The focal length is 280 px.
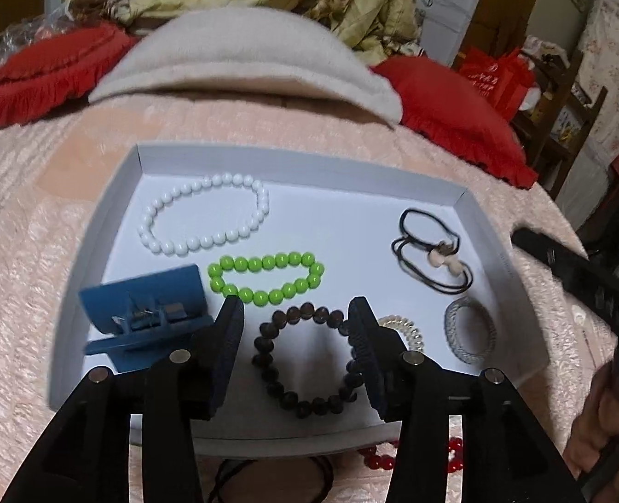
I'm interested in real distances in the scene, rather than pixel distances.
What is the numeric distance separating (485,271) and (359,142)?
209mm

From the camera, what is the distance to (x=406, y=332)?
180 mm

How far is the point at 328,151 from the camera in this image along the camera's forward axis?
0.975ft

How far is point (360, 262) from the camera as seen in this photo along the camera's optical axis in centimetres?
21.3

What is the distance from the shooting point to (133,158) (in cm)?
18.9

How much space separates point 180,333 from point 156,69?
0.33 meters

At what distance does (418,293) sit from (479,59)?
127.2 centimetres

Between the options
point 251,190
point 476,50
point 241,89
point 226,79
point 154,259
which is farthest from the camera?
point 476,50

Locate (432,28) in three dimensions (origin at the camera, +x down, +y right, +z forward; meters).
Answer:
(-0.917, 0.534, 0.830)

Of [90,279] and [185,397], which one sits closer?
[185,397]

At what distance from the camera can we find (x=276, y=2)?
0.54 meters

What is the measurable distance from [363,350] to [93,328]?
154 millimetres

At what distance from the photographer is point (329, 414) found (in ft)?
0.46

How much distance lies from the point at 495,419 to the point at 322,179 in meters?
0.23

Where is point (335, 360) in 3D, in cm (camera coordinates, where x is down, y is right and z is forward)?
(6.6, 1.6, 16.2)

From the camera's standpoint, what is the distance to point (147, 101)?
10.90 inches

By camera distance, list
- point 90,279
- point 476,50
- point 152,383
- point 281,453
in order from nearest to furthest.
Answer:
point 152,383 < point 281,453 < point 90,279 < point 476,50

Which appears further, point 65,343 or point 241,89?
point 241,89

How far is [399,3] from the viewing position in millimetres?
627

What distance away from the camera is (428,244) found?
0.24m

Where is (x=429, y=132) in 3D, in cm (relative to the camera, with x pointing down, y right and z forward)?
(-18.7, 19.3, 39.5)

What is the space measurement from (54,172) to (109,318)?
7.50 inches

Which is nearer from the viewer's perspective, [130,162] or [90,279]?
[90,279]
